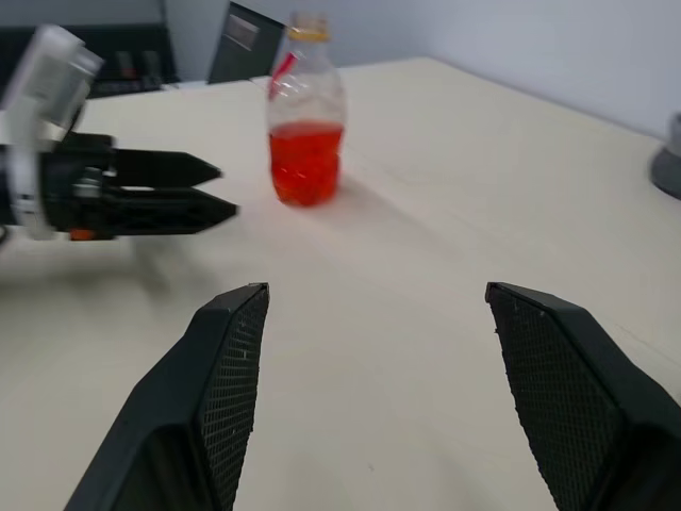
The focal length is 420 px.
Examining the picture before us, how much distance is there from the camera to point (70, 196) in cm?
22.5

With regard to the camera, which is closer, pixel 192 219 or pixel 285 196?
pixel 192 219

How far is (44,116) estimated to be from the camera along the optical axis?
221 millimetres

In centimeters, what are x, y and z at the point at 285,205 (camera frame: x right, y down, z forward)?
(-4.4, -4.5, 36.5)

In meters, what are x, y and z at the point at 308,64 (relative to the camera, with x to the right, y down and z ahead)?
(-0.021, -0.143, 0.308)

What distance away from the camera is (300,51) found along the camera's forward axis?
0.30 meters

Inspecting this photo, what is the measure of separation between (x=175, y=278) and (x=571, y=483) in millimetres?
260

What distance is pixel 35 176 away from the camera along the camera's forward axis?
21.9 centimetres

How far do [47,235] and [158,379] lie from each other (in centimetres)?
22.6

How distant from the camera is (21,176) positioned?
8.50 inches

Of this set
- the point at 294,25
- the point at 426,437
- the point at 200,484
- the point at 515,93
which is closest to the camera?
the point at 200,484

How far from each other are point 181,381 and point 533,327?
0.06m

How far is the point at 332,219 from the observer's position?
352 millimetres

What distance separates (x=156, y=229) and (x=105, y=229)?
0.092ft

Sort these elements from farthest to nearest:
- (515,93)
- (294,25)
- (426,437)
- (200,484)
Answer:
(515,93) → (294,25) → (426,437) → (200,484)

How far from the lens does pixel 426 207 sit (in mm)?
373

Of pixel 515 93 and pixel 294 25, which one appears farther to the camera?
pixel 515 93

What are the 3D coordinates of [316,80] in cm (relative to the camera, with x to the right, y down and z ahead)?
(-1.5, -13.4, 31.4)

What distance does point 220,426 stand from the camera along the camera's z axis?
0.07 meters

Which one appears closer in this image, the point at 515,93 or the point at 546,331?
the point at 546,331

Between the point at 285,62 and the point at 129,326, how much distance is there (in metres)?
0.21

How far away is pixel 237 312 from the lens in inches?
3.11

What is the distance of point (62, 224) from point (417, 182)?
0.976 ft
